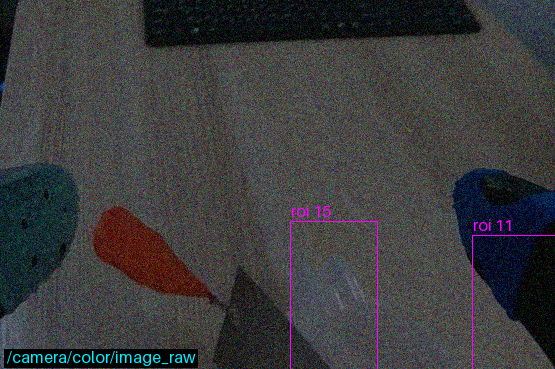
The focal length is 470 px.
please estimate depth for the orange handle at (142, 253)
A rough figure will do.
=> That's 6 inches.
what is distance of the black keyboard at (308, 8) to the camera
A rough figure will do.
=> Estimated at 22 inches.
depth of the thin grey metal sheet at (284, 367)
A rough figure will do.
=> Looks like 8 inches.
